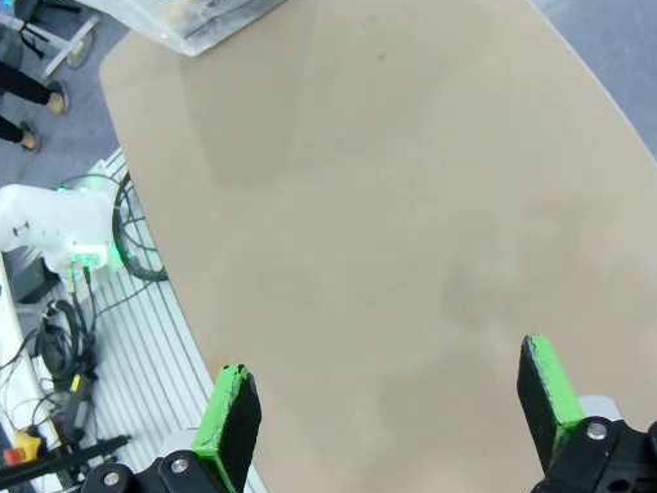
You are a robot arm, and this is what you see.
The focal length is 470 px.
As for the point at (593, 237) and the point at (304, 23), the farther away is the point at (304, 23).
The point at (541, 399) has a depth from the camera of 9.7 cm.
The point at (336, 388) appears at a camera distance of 53.6 cm.
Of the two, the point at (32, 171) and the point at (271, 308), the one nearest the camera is the point at (271, 308).
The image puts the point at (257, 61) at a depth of 61.4 cm.
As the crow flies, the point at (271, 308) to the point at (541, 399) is 49.6 cm.
